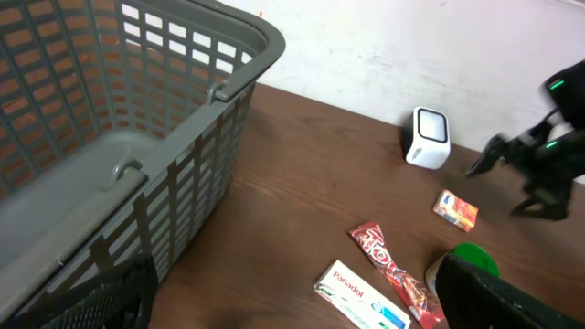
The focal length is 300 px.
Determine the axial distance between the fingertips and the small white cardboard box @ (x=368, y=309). 200 millimeters.
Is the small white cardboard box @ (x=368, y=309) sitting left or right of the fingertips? Right.
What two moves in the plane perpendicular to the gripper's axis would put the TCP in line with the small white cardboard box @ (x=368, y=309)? Right by 99 millimeters / down by 276 millimeters.
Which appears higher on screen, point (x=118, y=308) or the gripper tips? The gripper tips.
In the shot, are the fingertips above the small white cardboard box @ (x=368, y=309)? Yes.
